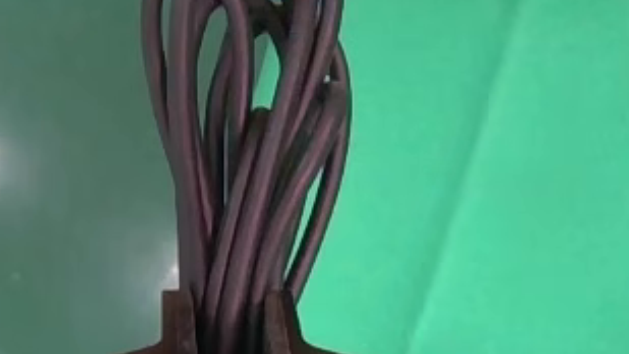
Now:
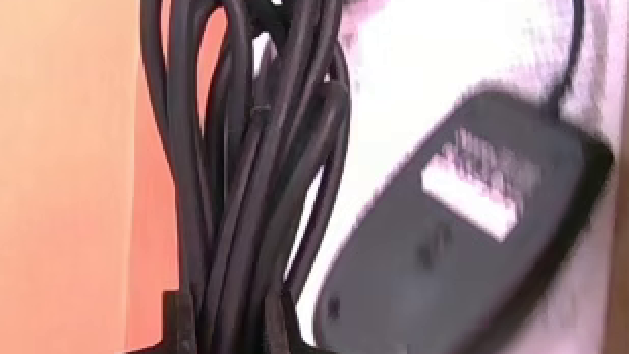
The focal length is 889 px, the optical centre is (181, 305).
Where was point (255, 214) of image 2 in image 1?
moved
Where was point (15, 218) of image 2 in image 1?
out of view
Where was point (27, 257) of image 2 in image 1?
out of view
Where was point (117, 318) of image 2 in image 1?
out of view
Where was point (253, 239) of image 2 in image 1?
moved
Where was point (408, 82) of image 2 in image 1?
out of view
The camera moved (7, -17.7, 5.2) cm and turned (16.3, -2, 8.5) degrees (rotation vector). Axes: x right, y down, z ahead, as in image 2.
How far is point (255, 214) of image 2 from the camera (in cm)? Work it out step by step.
Match in image 1: it moved, so can't triangulate
Estimated depth: about 15.5 cm
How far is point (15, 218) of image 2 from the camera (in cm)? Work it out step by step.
Match in image 1: out of view, so can't triangulate
Estimated depth: about 37.7 cm
